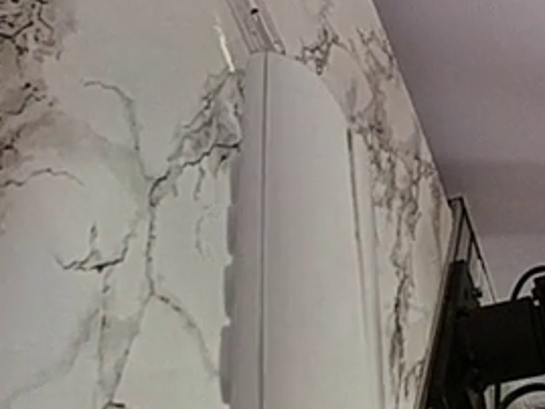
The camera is 13 cm above the tabletop.
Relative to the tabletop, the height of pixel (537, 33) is 13 cm.
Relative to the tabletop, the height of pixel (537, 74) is 12 cm.
